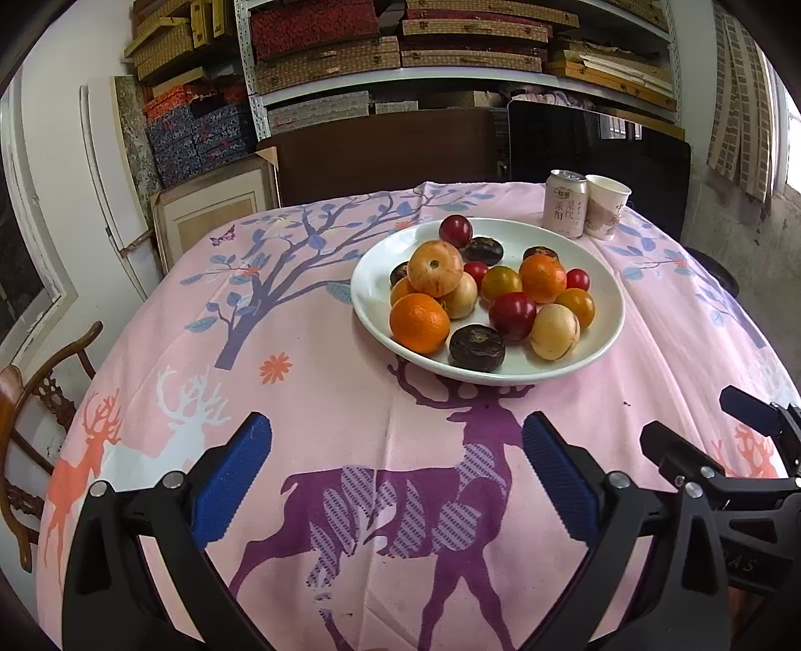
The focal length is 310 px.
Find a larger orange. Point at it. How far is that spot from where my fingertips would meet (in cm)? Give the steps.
Where the fingertips would meet: at (395, 410), depth ≈ 13.1 cm
Larger orange: at (418, 319), depth ≈ 21.0 cm
Ahead = object depth − fingertip depth = 21.0 − 13.1 = 7.9 cm
Right of the fingertips ≈ 1.6 cm
Down from the fingertips ≈ -4.2 cm
Distance = √(ahead² + right² + down²) = √(7.9² + 1.6² + (-4.2)²) = 9.1 cm
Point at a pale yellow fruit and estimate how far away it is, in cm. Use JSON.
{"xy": [554, 335], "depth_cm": 19.5}
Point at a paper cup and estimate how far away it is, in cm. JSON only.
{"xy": [610, 195], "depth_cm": 31.6}
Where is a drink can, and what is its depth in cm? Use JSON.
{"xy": [565, 188], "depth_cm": 33.4}
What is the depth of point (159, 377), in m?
0.242
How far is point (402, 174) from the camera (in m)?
1.036
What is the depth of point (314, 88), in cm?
83.5
